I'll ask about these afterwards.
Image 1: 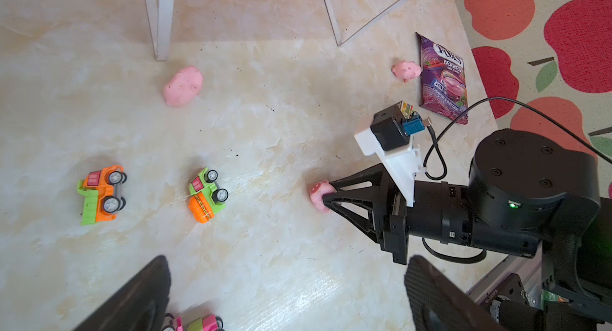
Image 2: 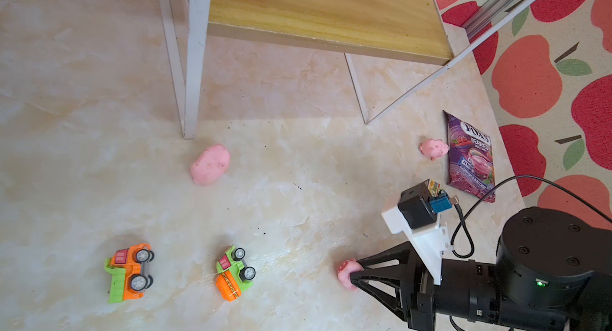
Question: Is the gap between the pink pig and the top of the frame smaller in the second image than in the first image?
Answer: no

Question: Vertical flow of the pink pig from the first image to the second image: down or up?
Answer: down

